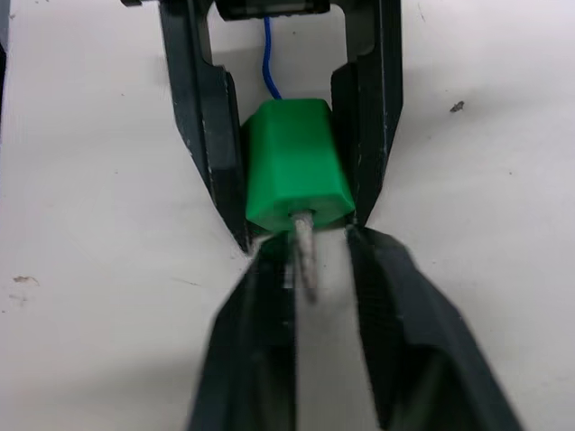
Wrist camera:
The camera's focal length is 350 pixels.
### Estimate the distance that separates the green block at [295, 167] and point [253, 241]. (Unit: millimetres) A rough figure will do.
Looks like 29 mm.

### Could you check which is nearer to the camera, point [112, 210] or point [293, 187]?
Point [293, 187] is nearer the lens.

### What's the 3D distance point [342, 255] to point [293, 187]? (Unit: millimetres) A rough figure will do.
Close to 31 mm.

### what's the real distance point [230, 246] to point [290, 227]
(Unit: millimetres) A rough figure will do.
Around 20 mm, point to point.

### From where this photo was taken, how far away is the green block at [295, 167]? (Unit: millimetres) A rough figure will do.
Approximately 90 mm.

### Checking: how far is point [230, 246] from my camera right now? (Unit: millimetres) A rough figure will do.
It's about 109 mm away.

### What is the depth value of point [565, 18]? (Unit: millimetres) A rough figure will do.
Maybe 156 mm.

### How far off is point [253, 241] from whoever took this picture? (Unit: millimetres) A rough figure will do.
108 mm, roughly.

